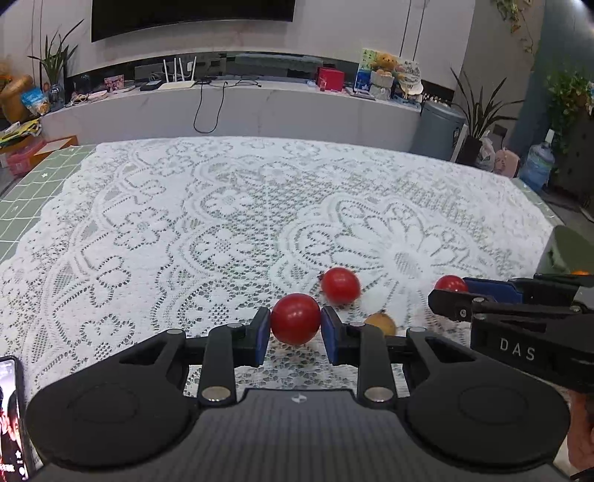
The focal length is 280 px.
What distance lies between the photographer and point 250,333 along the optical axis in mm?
113

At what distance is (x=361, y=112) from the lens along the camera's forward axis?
4.571 feet

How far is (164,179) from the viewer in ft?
1.080

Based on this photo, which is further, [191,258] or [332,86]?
[332,86]

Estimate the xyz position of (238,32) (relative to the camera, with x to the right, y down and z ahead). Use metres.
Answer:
(-0.348, -1.241, 1.208)

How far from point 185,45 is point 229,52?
11.07 inches

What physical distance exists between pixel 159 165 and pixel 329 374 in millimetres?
353

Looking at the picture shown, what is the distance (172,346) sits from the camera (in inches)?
3.28

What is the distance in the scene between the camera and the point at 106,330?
0.170 meters

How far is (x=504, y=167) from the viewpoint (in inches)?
65.64

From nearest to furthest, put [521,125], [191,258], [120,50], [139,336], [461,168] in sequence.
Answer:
[139,336] → [191,258] → [461,168] → [120,50] → [521,125]

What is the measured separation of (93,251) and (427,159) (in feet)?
1.862

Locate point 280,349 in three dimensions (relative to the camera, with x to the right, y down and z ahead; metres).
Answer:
(-0.012, 0.071, 0.185)

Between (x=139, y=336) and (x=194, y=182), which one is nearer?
(x=139, y=336)

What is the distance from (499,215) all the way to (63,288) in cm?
59.6

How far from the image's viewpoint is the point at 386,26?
4.040ft

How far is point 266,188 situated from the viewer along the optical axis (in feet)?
1.098
